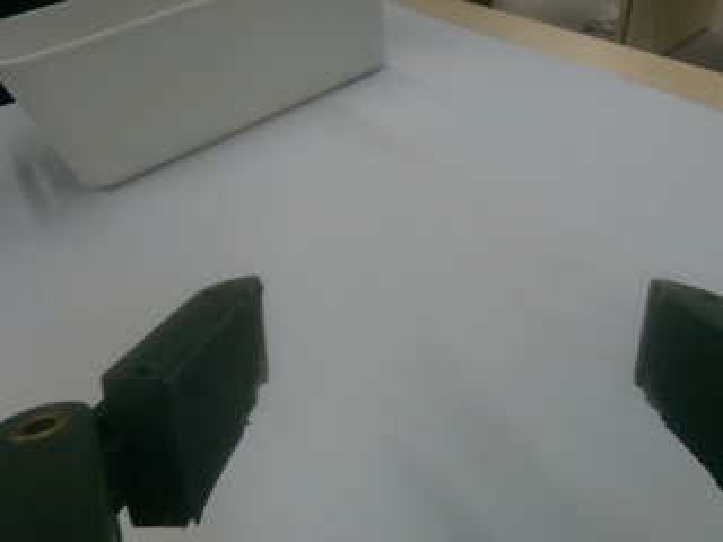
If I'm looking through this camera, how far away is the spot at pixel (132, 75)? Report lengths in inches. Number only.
12.7
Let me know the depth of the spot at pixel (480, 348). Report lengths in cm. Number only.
21.7
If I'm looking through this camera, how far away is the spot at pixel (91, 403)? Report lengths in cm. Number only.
23.4
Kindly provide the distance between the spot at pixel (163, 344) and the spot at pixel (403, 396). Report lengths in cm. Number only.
14.9
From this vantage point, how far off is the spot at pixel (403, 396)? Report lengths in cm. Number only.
20.9
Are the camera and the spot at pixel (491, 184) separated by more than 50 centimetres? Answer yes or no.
No
